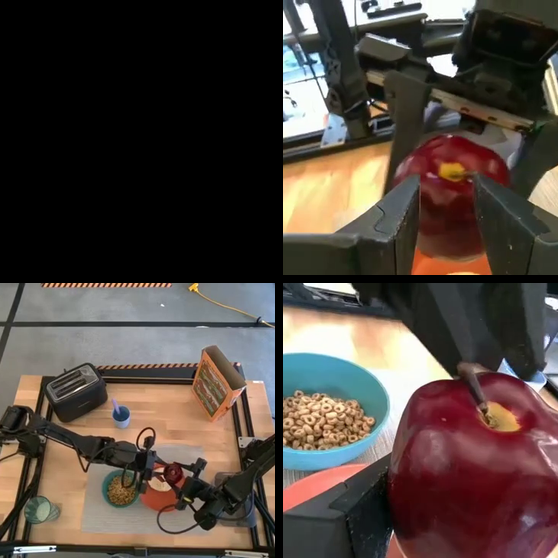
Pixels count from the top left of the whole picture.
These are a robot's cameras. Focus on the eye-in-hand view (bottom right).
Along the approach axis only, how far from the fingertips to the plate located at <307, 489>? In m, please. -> 0.102
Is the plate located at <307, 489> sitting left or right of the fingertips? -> left
